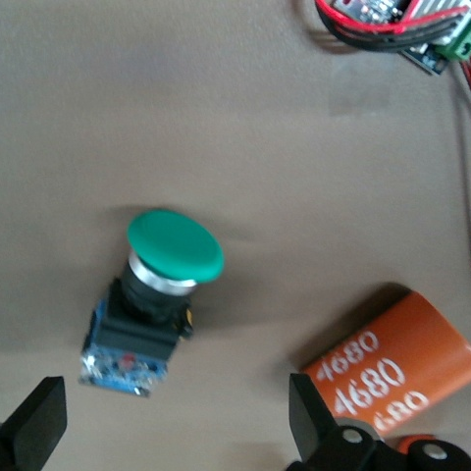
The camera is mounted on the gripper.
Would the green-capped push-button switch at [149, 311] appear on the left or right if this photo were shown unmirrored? left
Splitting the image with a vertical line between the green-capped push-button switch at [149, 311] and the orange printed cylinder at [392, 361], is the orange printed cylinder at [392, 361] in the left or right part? right
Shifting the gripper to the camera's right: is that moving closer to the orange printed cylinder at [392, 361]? yes
